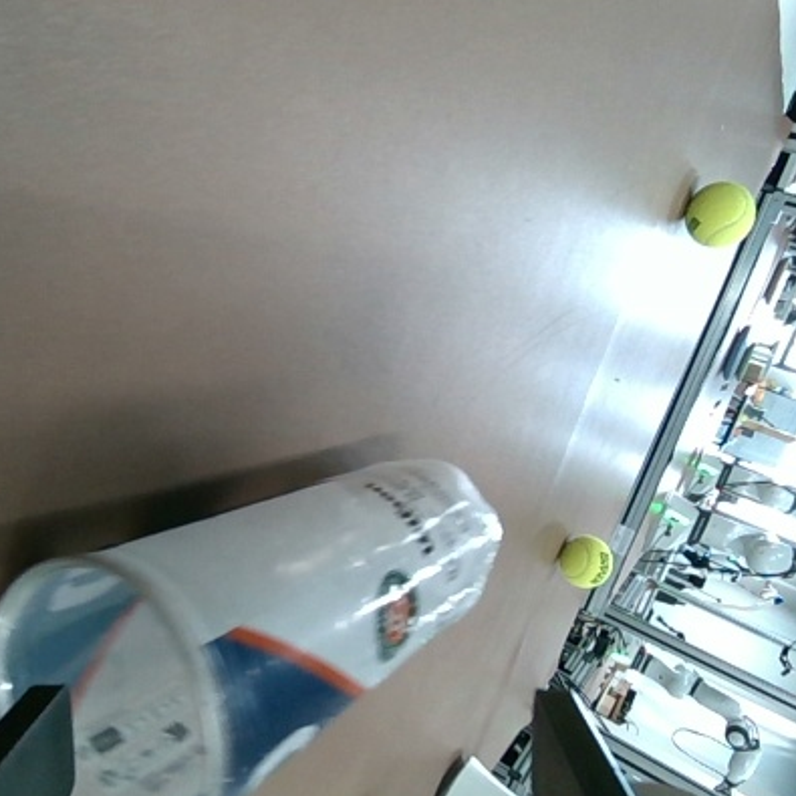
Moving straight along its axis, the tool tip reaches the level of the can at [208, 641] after 1.9 centimeters.
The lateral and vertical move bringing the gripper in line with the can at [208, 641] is 2.3 centimeters to the left and 1.3 centimeters up.
